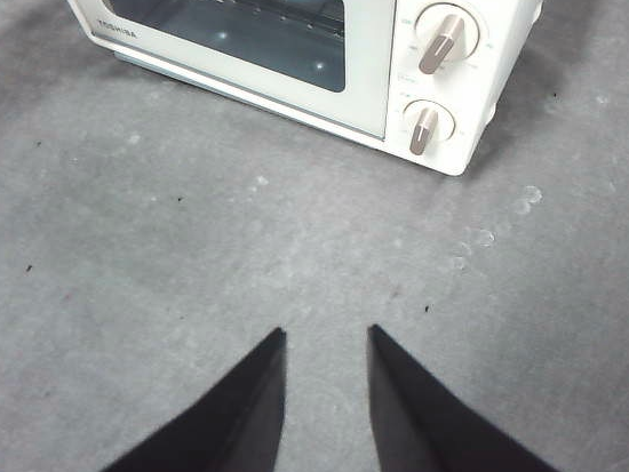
### Out of pixel column 200, row 464 and pixel column 431, row 382, which is closer in?
(A) pixel column 200, row 464 (B) pixel column 431, row 382
A

### How far back from the lens is pixel column 285, row 68?
(A) 38.4 cm (B) 108.8 cm (C) 64.7 cm
A

### Tell me the distance between pixel column 200, row 464 and pixel column 285, row 68.
(A) 35.1 cm (B) 16.5 cm (C) 74.2 cm (D) 7.8 cm
A

### Given 20 cm, is pixel column 55, row 354 nearer the camera than that?
(A) Yes (B) No
B

### What's nearer the camera in this picture, pixel column 564, row 174 or pixel column 28, row 50?
(A) pixel column 564, row 174 (B) pixel column 28, row 50
A

### How much distance separates the camera from pixel column 259, row 407?
(A) 42.6 cm (B) 9.1 cm (C) 4.2 cm (D) 19.7 cm
B

### What's the length of the vector from pixel column 259, row 407 to pixel column 28, row 50?
(A) 55.1 cm (B) 119.3 cm
A

